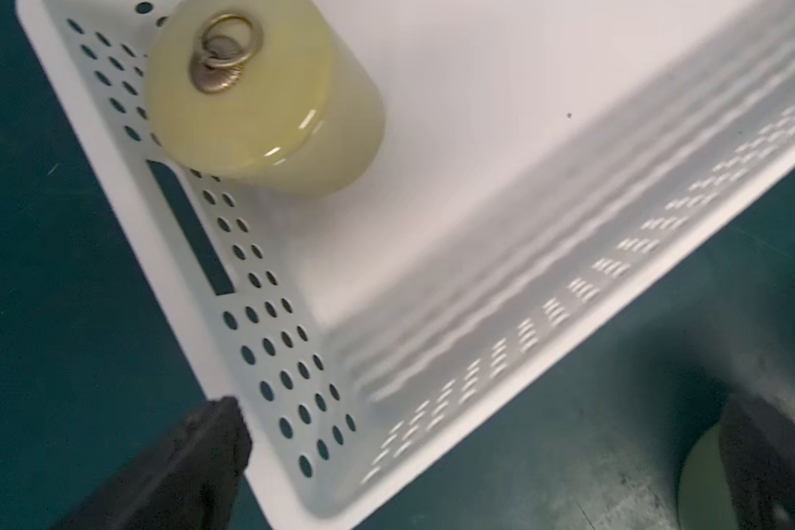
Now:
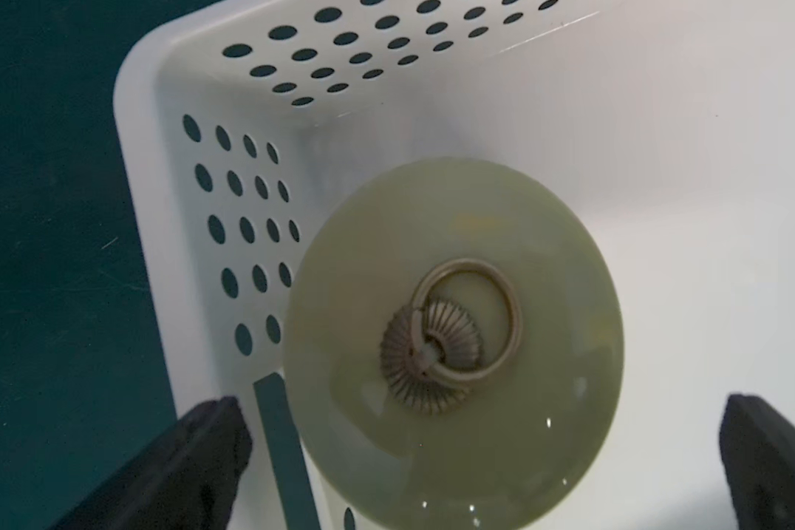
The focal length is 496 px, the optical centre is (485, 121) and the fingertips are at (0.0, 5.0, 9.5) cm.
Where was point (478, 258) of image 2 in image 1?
[233, 11]
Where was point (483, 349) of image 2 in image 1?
[242, 51]
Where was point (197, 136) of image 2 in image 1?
[80, 31]
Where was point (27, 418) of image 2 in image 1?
[19, 302]
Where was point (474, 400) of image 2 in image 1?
[243, 77]
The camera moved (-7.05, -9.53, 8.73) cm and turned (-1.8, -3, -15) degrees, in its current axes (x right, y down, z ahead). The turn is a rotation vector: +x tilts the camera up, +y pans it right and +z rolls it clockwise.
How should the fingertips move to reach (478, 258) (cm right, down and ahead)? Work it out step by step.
In image 1: (233, 11)
Lens distortion: small
Corrected for the turn = (233, 11) rotated by (1.8, 3, 15) degrees = (301, -60)
Disparity in y = -60 - 258 = -318 px
Pixels from centre = -60 - 121 = -181 px
Depth = (focal length × move down - pixels from centre × move ahead) / disparity = (496 × (-9.53) - (-181) × 8.73) / (-318) = (-4726.88 - (-1580.13)) / (-318) = -3146.75 / (-318) = 9.9 cm
Right of the camera ≈ -0.1 cm
Down from the camera ≈ 2.5 cm
From the fingertips = (right, down, depth) - fingertips = (-0.1, 2.5, 9.9) - (0.0, 5.0, 9.5) = (-0.1, -2.5, 0.4) cm
Between the fingers? no
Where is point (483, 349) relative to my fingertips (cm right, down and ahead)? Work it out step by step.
In image 1: (242, 51)
Lens distortion: small
Corrected for the turn = (242, 51) rotated by (1.8, 3, 15) degrees = (299, -19)
Disparity in y = -19 - 349 = -368 px
Pixels from centre = -19 - 121 = -140 px
Depth = (focal length × move down - pixels from centre × move ahead) / disparity = (496 × (-9.53) - (-140) × 8.73) / (-368) = (-4726.88 - (-1222.2)) / (-368) = -3504.68 / (-368) = 9.5 cm
Right of the camera ≈ 0.0 cm
Down from the camera ≈ 4.1 cm
From the fingertips = (right, down, depth) - fingertips = (0.0, 4.1, 9.5) - (0.0, 5.0, 9.5) = (0.0, -0.9, 0.0) cm
Between the fingers? yes
